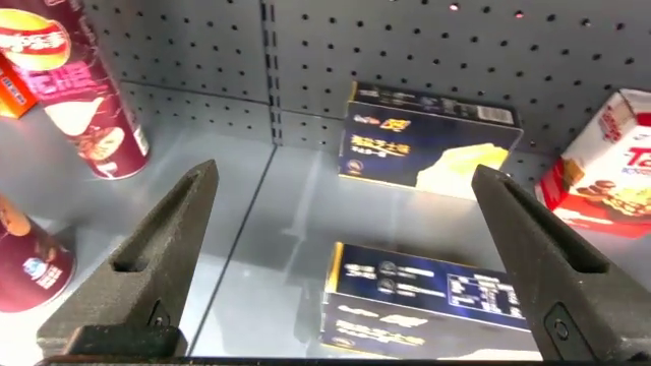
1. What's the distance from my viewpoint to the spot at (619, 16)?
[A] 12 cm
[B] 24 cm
B
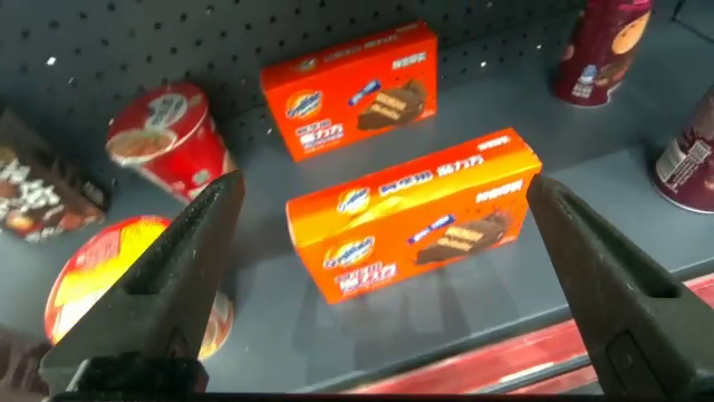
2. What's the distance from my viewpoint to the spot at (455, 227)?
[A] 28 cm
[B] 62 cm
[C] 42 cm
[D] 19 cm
A
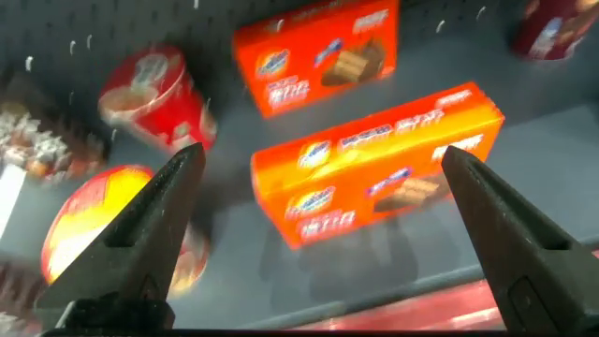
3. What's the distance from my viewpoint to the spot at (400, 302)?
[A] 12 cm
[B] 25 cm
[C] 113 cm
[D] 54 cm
B
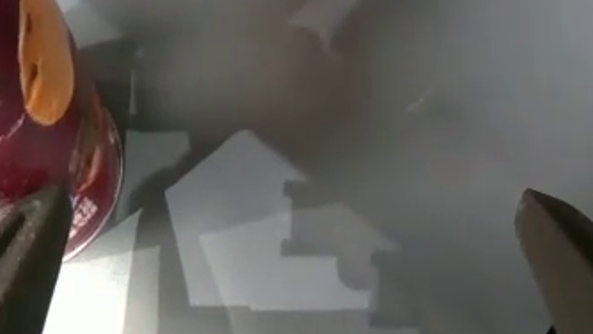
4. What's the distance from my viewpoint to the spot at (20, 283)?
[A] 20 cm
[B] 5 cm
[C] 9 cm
C
